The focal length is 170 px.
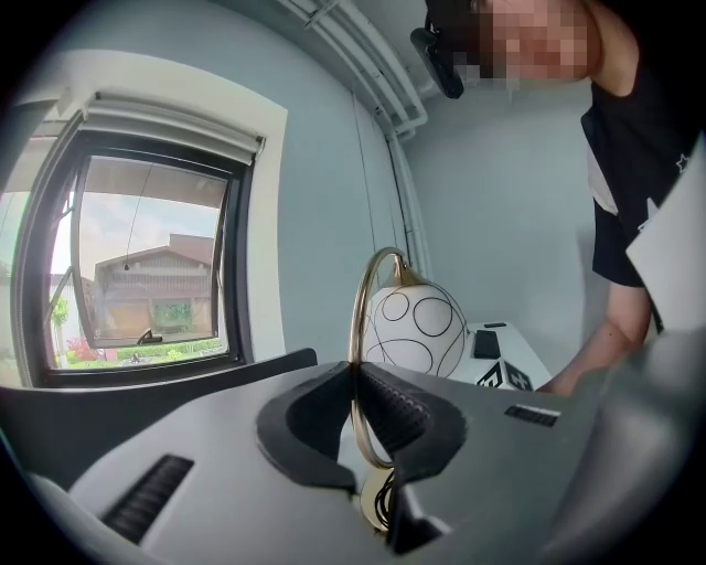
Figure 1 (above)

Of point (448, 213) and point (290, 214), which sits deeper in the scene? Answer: Point (448, 213)
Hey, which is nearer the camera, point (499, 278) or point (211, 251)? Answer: Point (211, 251)
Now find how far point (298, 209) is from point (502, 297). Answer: About 62.7 in
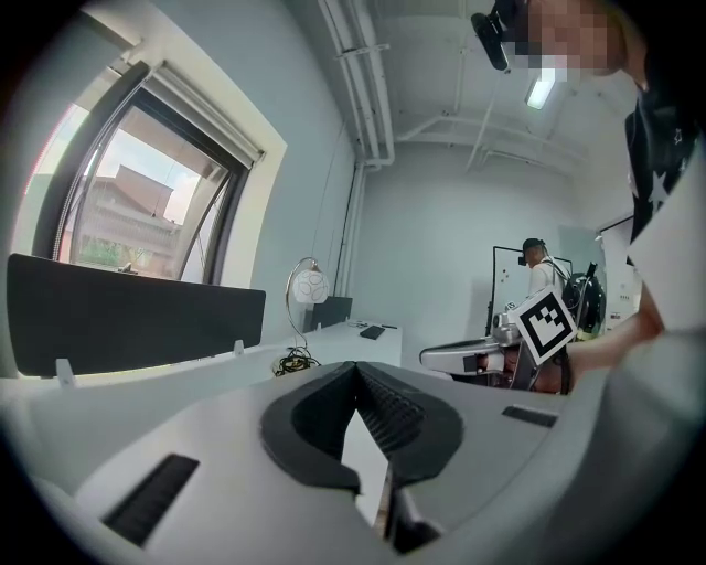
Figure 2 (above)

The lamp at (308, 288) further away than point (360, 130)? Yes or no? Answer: No
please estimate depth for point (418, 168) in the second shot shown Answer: About 77.5 in
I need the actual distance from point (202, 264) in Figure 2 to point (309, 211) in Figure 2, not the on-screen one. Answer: About 28.1 in
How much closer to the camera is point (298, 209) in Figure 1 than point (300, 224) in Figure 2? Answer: 20.9 in
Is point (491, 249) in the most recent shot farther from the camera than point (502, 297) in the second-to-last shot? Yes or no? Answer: Yes
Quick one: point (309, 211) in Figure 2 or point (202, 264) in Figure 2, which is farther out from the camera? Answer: Point (309, 211) in Figure 2
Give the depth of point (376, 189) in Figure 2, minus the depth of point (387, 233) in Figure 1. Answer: 42.6 in
